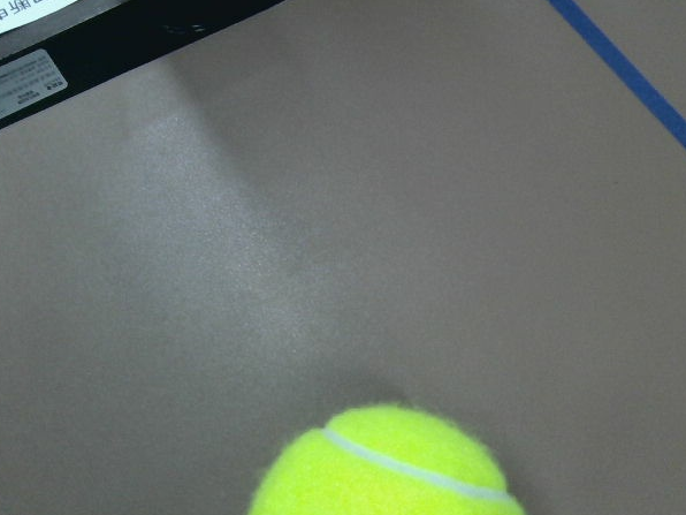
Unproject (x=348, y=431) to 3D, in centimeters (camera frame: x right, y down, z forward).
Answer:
(0.2, 5.7, 17.3)

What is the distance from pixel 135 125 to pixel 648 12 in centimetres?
23.7

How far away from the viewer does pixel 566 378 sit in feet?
0.59

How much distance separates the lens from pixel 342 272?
0.643ft

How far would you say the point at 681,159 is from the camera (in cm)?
21.4

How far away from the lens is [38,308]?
192 mm

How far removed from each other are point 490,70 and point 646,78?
0.07 metres

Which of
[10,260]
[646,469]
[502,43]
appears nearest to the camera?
[646,469]

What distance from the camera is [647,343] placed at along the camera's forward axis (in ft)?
0.60

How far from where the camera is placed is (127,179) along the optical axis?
0.21m

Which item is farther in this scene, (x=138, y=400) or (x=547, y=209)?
(x=547, y=209)

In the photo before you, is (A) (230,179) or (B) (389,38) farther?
(B) (389,38)

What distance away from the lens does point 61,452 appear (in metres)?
0.17

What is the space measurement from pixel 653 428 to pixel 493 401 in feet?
0.17

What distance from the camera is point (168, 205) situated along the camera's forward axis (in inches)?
8.17

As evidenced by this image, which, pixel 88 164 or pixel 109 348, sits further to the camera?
pixel 88 164

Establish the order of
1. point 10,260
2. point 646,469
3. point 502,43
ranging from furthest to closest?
point 502,43 > point 10,260 > point 646,469

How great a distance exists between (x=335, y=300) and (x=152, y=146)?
10.0cm

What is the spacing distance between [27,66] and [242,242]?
6.57 inches

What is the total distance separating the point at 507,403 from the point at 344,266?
7.4 centimetres

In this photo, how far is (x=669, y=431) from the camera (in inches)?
6.81

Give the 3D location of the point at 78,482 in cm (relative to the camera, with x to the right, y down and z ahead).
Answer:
(-8.4, 7.2, 16.9)

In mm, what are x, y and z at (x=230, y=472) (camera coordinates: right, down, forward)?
(-36, 69, 170)
